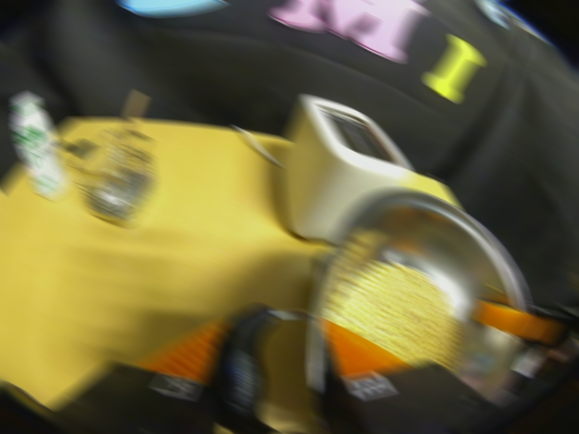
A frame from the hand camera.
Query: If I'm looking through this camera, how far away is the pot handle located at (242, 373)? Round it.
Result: 8cm
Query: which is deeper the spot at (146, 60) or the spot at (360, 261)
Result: The spot at (146, 60)
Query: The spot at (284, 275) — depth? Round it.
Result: 31cm
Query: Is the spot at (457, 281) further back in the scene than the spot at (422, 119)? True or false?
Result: False
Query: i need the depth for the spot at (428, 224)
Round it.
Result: 22cm
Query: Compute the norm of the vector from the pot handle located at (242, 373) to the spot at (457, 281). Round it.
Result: 27cm
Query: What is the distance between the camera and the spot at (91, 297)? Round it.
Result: 19cm
